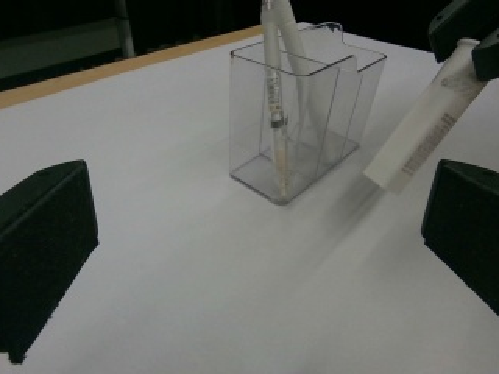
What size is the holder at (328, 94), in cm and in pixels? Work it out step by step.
True size: about 13.4 cm
Edges: (307, 27), (307, 187)
Size in pixels = 187 - 27 = 160 px
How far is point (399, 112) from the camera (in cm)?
38.7
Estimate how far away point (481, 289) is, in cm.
7.0
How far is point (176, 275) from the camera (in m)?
0.210
